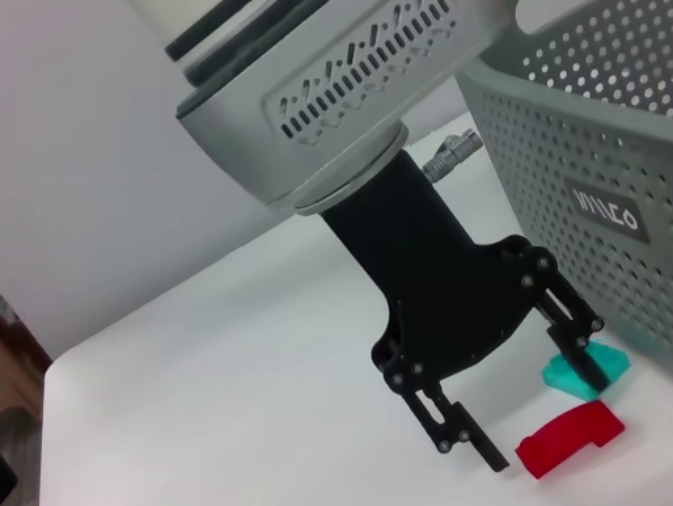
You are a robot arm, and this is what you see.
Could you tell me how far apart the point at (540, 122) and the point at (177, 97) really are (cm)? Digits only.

43.5

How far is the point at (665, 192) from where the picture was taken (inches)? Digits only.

11.3

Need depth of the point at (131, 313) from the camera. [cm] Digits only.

74.1

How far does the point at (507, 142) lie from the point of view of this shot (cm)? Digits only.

40.9

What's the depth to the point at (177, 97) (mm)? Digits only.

711

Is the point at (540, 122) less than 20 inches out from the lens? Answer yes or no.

yes

